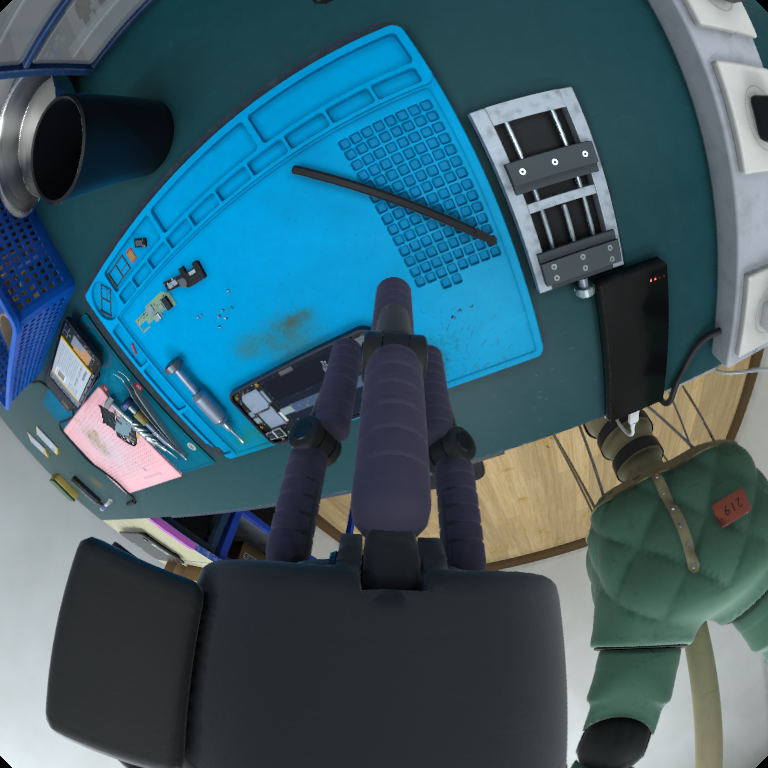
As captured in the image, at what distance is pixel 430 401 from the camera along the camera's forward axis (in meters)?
0.12

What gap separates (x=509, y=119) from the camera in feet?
0.42

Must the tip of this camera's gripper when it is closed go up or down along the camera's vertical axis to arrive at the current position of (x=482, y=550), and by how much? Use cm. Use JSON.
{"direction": "down", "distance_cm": 6.4}

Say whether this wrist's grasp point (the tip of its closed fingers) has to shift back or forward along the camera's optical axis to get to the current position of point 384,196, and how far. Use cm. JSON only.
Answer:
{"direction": "forward", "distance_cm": 3.8}

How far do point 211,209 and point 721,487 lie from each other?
27.07 inches

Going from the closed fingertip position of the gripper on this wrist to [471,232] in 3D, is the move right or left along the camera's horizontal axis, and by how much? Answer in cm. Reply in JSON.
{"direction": "right", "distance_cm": 5.1}

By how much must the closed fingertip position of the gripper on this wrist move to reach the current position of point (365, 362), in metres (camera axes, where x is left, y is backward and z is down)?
(0.006, 0.053, 0.008)

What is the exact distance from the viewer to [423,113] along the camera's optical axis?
13.8 cm

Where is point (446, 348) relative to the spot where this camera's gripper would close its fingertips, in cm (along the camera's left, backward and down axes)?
(-4.4, -10.4, -1.3)

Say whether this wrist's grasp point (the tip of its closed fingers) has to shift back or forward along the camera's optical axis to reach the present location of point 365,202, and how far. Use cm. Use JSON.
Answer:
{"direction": "forward", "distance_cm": 4.5}

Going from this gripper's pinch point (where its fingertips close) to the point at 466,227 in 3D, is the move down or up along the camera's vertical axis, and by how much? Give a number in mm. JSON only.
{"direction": "up", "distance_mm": 81}

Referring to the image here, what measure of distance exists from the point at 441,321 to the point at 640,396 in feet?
0.66

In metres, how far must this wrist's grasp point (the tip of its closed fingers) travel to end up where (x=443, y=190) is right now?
0.12

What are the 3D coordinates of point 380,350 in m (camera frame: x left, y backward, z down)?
(0.001, -0.075, -0.008)

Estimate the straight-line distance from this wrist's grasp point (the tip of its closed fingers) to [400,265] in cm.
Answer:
9.4

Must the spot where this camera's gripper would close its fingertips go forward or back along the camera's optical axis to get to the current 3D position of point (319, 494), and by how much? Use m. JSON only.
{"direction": "back", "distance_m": 0.032}

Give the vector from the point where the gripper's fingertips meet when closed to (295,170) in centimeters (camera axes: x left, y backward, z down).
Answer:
(5.5, -3.0, -11.5)

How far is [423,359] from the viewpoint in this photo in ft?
0.25

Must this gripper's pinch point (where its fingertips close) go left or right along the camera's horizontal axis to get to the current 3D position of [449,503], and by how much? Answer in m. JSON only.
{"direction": "right", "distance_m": 0.019}

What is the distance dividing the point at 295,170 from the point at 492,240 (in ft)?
0.42
